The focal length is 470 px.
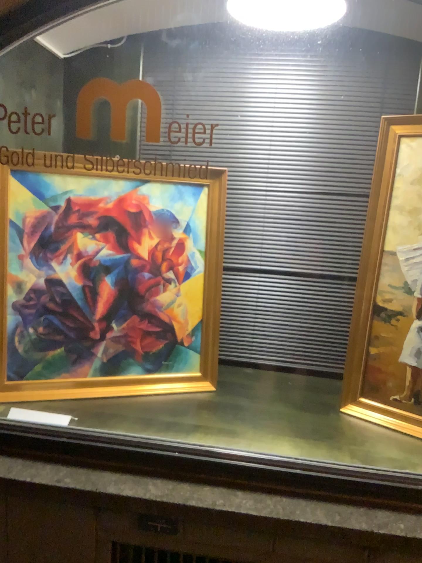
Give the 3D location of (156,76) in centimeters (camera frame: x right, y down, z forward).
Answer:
(-23, -84, 201)

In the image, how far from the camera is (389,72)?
6.59 feet

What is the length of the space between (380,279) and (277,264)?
0.53m

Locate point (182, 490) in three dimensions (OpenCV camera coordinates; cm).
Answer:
(-8, 61, 134)

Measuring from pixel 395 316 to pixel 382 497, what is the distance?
25.2 inches

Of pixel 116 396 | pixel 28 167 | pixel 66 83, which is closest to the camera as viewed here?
pixel 28 167

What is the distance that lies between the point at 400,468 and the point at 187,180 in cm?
106

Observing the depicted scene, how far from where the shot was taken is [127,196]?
1.84 m

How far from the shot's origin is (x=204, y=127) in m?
1.34

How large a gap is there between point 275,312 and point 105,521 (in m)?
0.91

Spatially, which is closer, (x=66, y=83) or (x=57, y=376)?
(x=57, y=376)

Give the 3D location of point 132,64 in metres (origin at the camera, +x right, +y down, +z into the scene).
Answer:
(-0.34, -0.93, 2.08)

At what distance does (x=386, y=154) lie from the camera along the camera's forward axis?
1253 mm

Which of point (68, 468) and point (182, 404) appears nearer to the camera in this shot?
point (68, 468)

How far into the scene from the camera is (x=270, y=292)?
71.2 inches

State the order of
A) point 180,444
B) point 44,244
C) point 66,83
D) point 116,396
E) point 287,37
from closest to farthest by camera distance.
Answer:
point 180,444
point 116,396
point 44,244
point 287,37
point 66,83

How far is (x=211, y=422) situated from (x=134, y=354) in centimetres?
40

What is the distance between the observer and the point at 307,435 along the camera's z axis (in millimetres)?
1636

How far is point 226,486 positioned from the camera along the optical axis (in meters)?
1.37

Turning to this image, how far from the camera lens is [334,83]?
2.01 meters

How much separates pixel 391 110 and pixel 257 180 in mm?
1055

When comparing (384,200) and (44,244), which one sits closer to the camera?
(384,200)

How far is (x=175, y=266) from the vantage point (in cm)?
165
